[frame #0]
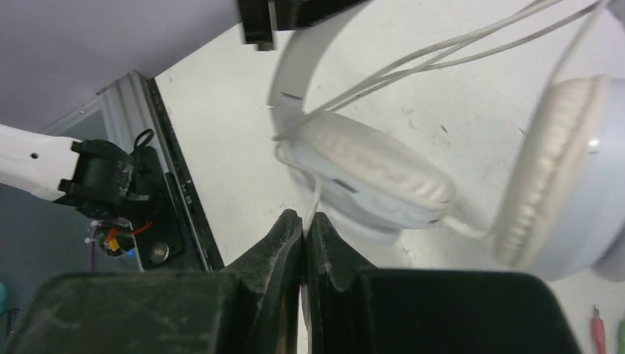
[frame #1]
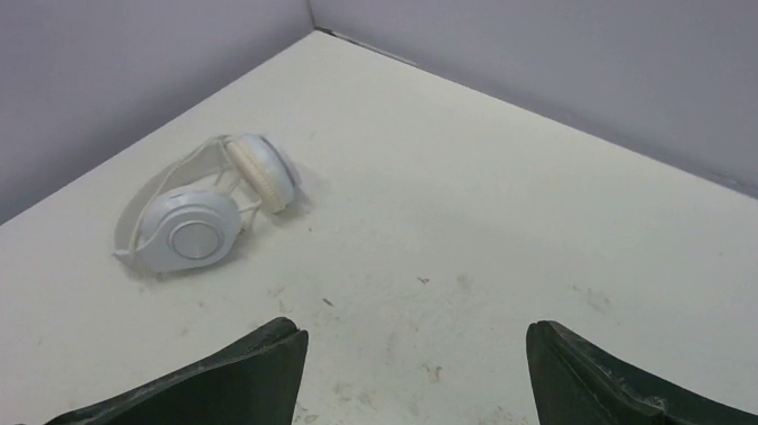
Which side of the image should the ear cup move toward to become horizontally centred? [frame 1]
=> right
